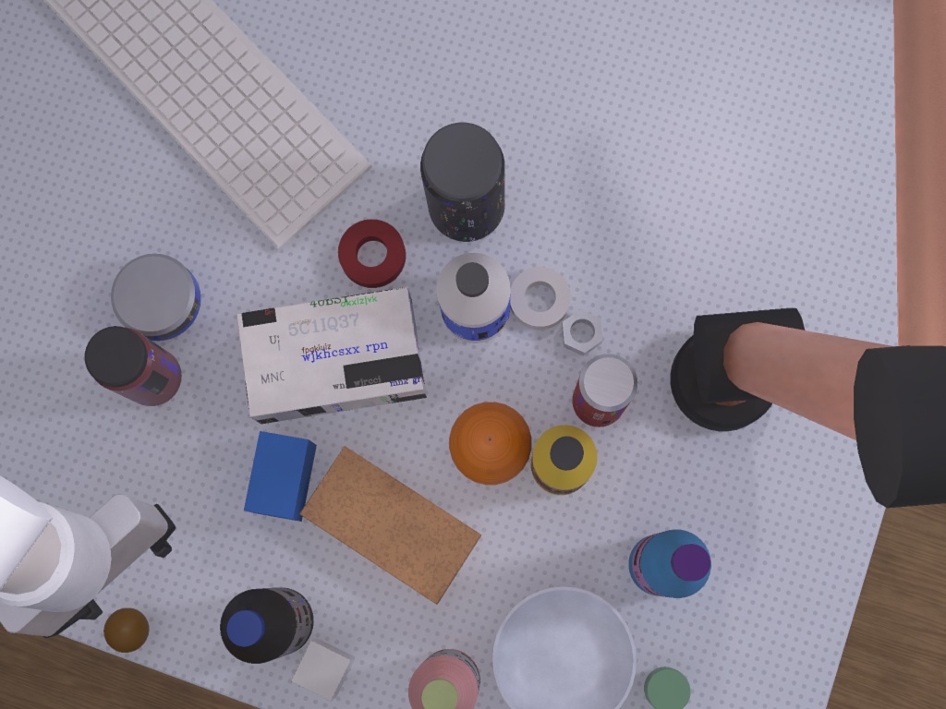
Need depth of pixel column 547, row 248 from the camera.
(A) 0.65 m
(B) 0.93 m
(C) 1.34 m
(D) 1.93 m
C
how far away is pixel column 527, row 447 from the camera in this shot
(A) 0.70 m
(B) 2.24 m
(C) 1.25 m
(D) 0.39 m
C
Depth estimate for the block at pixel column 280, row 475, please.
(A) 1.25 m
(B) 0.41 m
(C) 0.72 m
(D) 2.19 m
A
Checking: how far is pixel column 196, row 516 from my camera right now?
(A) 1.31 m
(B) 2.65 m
A
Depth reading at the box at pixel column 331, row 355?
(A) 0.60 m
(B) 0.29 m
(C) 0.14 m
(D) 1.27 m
D
